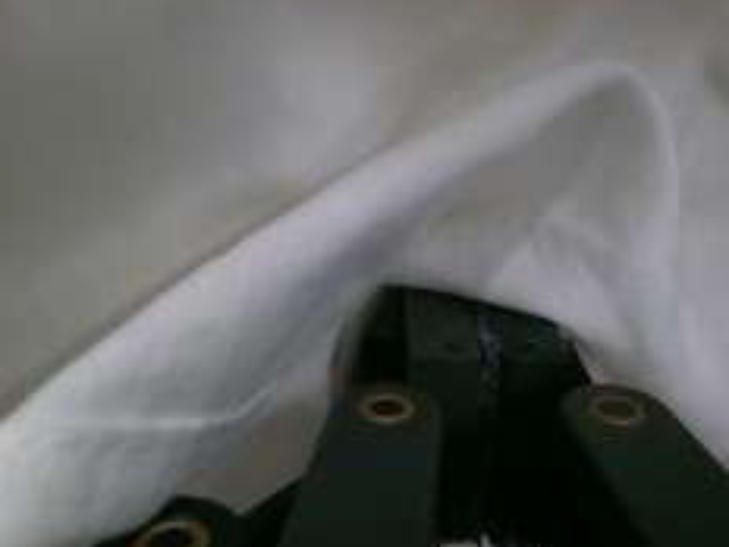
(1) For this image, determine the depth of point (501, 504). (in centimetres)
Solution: 8.2 cm.
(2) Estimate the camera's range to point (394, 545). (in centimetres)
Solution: 5.4 cm.
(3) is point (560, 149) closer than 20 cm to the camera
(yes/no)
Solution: Yes.
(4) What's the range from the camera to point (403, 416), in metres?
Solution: 0.071 m.
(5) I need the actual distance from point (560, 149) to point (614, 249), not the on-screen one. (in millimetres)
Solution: 17 mm.
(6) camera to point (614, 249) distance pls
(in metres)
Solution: 0.099 m.
